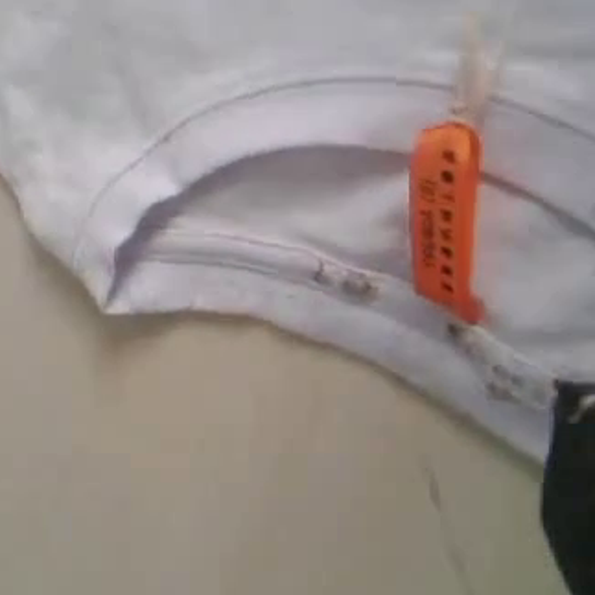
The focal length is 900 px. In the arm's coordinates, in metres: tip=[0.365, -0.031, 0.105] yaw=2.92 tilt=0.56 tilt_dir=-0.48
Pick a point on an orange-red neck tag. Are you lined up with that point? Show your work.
Orange-red neck tag: at (446, 220)
Going straight down, the gripper lands at: (447, 248)
Error right in the picture ≈ -0.001 m
Error up in the picture ≈ 0.007 m
Picture right, in the arm's axes = (cos(yaw), sin(yaw)) = (cos(2.92), sin(2.92)) = (-0.976, 0.220)
Picture up, in the arm's axes = (-sin(yaw), cos(yaw)) = (-0.220, -0.976)
Move = error right × picture right + error up × picture up = -0.001 × (-0.976, 0.220) + 0.007 × (-0.220, -0.976) = (-0.001, -0.007) m
New position = tip + move = (0.365, -0.031) + (-0.001, -0.007) = (0.364, -0.038) m
Length of the move = √((-0.001)² + (-0.007)²) = 0.007 m
Lined up (within 0.02 m)? 0.007 < 0.02, so yes
